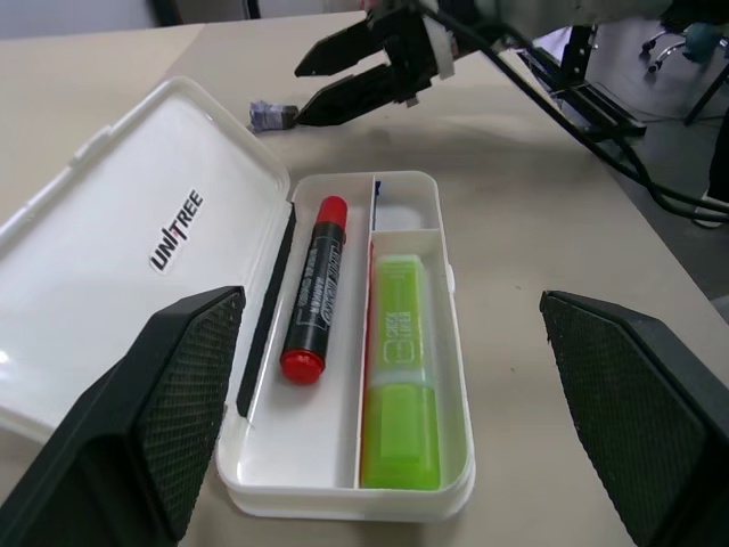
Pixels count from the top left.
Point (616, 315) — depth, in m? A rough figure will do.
Estimated at 0.08 metres.
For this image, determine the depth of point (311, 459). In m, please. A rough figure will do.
About 0.16 metres from the camera.
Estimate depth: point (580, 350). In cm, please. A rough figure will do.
Point (580, 350) sits about 9 centimetres away.
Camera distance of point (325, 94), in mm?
Maybe 316 millimetres.
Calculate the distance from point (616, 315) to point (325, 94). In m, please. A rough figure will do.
Estimated: 0.28 metres.
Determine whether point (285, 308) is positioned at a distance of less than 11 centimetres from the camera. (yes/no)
no
